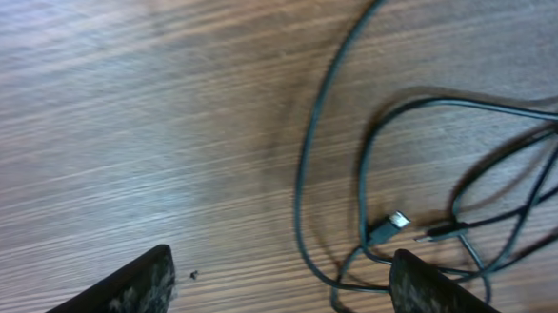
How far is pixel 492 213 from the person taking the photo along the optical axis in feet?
0.560

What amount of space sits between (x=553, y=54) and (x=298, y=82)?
10.9 centimetres

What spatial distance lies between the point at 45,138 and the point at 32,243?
2.72 inches

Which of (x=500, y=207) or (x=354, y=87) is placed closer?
(x=354, y=87)

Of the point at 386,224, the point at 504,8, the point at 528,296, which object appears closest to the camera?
the point at 504,8

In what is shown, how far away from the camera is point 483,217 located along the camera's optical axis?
6.76 inches

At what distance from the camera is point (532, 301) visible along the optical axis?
216 mm

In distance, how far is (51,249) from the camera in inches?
6.72

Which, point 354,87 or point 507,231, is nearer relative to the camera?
point 354,87

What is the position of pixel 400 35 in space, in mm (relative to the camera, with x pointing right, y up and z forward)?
(48, 48, 120)

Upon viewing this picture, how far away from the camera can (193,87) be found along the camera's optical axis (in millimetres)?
128

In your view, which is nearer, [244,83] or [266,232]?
[244,83]

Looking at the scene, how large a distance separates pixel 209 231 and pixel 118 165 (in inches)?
2.26

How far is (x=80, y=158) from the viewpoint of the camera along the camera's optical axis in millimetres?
143

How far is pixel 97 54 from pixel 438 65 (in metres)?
0.137

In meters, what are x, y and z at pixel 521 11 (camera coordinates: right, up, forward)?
(0.095, 0.057, 0.117)

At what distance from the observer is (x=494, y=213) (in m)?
0.171

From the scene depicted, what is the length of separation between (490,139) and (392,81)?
6.1 centimetres

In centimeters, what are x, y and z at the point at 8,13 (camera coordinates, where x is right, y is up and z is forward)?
(-9.7, 5.1, 11.2)

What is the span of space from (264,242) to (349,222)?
0.161 feet

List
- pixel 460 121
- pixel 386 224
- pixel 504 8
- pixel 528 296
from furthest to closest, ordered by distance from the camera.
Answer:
pixel 528 296 > pixel 386 224 > pixel 460 121 > pixel 504 8

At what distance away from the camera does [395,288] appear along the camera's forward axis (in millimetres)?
93

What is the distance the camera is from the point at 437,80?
0.130 meters
